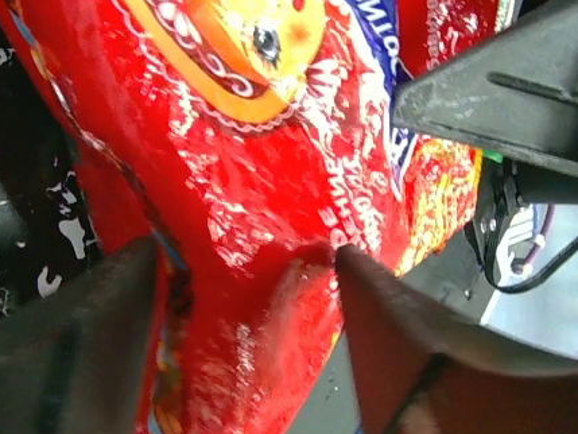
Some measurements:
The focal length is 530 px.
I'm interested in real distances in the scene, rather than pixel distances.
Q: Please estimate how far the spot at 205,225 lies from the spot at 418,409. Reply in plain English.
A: Best guess: 6.3 centimeters.
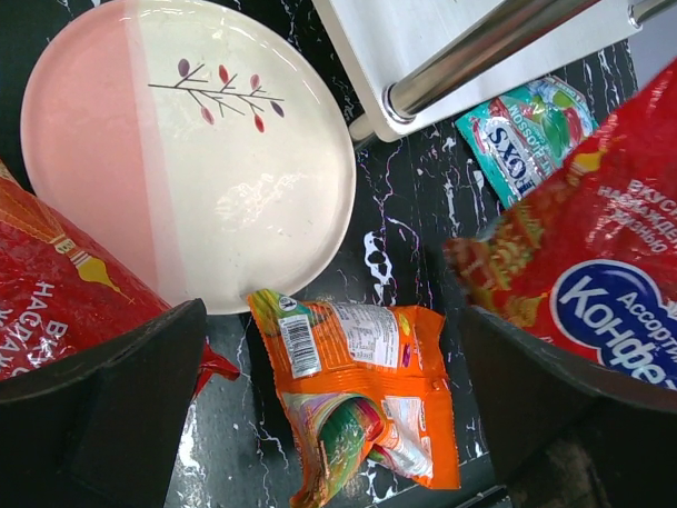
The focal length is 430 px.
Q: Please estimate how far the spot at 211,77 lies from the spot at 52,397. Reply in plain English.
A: Best guess: 26.5 centimeters.
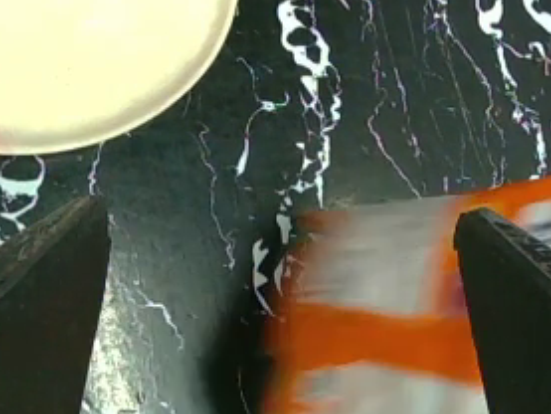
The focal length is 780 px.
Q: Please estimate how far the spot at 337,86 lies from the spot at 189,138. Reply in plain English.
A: Best guess: 8.6 centimeters.
